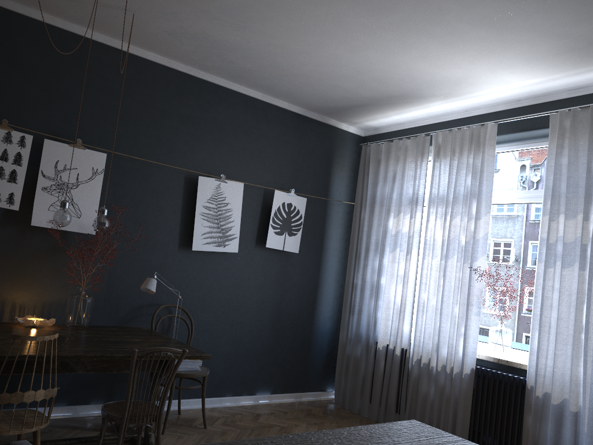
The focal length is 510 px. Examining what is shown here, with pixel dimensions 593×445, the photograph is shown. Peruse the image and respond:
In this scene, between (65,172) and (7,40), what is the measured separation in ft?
3.32

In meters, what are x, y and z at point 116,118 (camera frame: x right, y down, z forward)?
(-1.47, -0.91, 4.18)

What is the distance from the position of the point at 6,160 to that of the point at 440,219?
351 cm

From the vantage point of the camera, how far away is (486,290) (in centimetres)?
460

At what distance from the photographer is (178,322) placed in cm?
454

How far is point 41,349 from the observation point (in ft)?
9.36

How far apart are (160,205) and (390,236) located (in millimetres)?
2246

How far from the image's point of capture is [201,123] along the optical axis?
4.65 metres

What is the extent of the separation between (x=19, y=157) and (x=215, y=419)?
8.45 feet

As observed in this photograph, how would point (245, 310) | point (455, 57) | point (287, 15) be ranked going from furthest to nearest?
point (245, 310), point (455, 57), point (287, 15)

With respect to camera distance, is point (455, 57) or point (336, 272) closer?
point (455, 57)

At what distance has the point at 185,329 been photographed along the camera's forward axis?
4575 mm

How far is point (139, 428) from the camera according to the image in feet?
10.5

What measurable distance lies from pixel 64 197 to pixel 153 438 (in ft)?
6.23

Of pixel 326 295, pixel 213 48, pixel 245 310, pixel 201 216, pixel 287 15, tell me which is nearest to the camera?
pixel 287 15

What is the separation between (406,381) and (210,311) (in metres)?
1.89

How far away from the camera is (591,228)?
3.60 m

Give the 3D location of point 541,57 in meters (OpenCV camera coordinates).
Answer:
(1.69, -1.20, 3.54)

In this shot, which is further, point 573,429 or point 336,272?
point 336,272

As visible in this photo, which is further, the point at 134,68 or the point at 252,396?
the point at 252,396

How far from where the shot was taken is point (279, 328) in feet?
17.0

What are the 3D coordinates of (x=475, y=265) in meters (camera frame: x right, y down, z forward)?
(1.48, 0.28, 4.25)

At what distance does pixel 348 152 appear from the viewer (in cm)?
574
